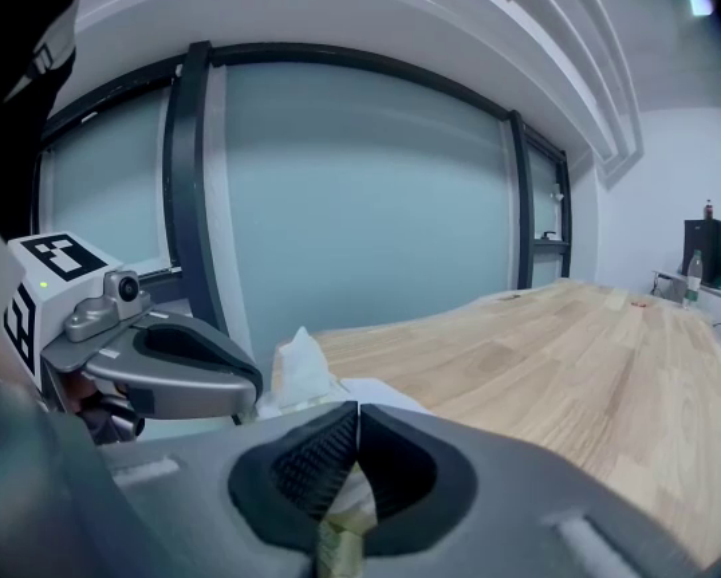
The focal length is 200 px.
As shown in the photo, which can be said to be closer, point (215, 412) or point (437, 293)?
point (215, 412)

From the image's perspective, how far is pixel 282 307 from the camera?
0.72 meters

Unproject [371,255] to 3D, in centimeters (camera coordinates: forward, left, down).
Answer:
(80.5, -4.6, -13.4)

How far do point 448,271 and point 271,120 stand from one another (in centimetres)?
98.8

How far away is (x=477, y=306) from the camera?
525 mm

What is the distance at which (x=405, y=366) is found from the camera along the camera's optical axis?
0.29m

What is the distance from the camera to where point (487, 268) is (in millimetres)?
1064

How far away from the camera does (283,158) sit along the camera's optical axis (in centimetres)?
62.7

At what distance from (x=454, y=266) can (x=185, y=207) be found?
1.11 m

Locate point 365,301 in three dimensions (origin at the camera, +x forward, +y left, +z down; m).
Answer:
(0.829, -0.019, 0.049)

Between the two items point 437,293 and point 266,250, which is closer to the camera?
point 266,250

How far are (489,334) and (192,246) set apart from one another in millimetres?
783

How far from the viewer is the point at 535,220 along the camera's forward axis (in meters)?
1.20

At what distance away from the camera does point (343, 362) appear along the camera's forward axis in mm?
311

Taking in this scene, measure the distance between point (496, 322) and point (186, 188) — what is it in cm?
88.9

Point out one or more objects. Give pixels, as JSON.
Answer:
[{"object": "tuft", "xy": [298, 362]}]

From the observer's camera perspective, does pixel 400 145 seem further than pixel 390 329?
Yes

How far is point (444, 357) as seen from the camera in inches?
11.82
